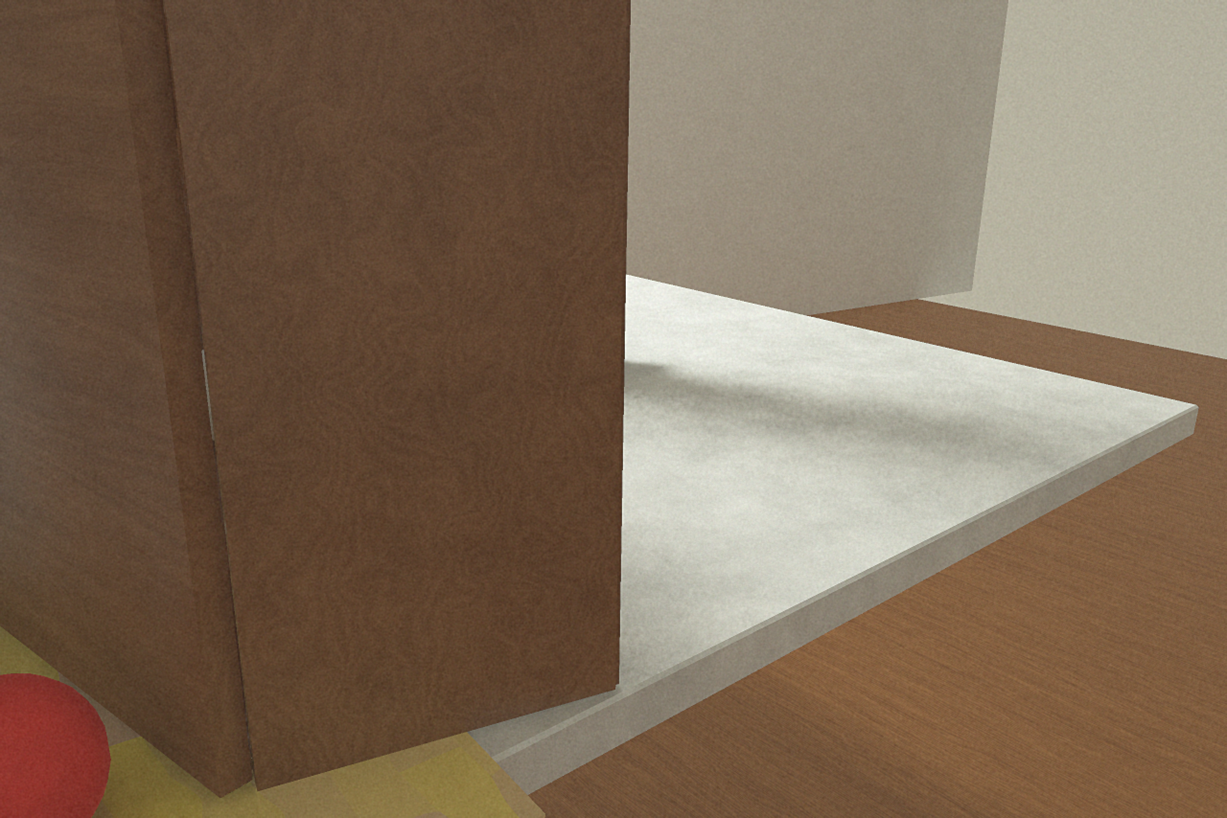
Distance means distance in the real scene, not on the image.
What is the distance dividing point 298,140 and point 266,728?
8.72 inches

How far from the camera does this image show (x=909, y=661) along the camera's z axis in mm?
2041

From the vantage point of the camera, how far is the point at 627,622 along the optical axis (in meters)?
0.530

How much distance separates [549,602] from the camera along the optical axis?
439 mm

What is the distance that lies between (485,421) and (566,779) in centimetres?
142.6

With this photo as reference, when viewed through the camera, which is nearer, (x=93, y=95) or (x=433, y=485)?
(x=93, y=95)

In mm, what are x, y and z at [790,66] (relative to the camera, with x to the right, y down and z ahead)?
(768, -1488, 4443)

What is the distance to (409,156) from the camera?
1.170ft

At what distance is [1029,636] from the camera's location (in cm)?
213.7

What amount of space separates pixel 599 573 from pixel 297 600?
0.128 meters

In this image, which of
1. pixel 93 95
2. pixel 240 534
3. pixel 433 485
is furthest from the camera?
pixel 433 485

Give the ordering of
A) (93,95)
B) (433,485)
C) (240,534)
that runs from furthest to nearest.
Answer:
(433,485) > (240,534) > (93,95)

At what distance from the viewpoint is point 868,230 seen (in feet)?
16.299

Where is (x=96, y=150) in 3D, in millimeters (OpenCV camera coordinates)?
(-167, -84, 331)

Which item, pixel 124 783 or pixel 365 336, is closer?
pixel 365 336

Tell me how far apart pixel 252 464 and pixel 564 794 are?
142.7cm

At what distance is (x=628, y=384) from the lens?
927mm

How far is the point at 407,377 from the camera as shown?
1.246 ft

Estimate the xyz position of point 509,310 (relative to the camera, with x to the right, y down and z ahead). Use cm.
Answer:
(-4.0, -3.8, 39.1)

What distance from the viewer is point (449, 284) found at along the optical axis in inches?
14.82

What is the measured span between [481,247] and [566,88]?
2.59 inches

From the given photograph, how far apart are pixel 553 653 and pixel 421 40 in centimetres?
25.6
